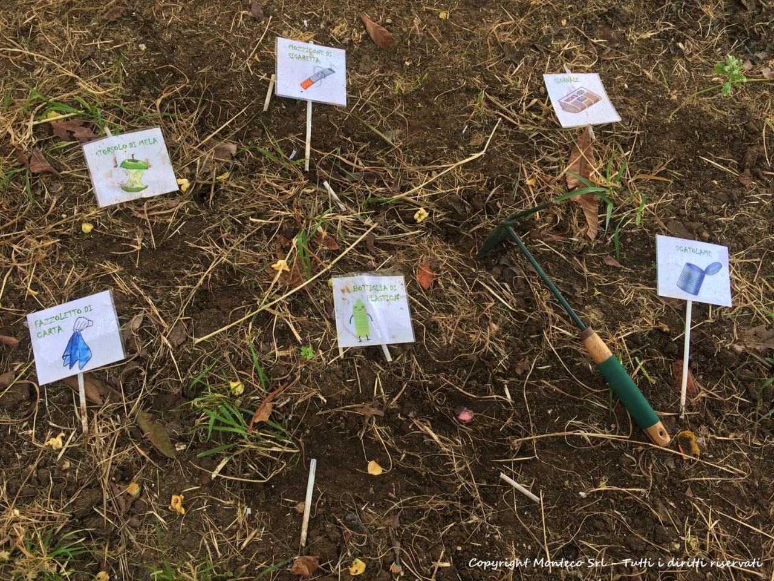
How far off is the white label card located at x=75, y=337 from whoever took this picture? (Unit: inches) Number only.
34.4

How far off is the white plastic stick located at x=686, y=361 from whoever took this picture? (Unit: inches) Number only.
36.7

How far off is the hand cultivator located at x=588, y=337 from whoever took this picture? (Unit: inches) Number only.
33.5

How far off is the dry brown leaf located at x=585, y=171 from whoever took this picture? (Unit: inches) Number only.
41.7

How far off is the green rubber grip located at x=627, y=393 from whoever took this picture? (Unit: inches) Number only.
33.7

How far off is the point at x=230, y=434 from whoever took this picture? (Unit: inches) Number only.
33.5

